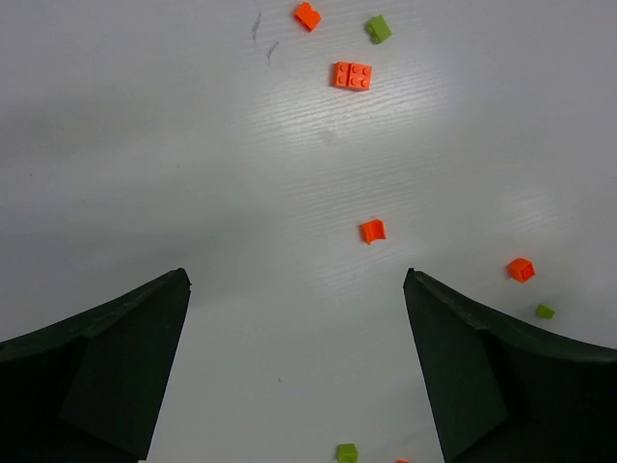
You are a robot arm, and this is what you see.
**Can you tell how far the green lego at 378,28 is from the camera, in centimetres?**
Looks like 26.4 cm.

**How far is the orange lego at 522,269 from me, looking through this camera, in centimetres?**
Close to 35.0 cm.

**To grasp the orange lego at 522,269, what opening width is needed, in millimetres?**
22 mm wide.

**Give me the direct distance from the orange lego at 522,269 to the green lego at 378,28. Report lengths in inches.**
It comes to 9.8 in.

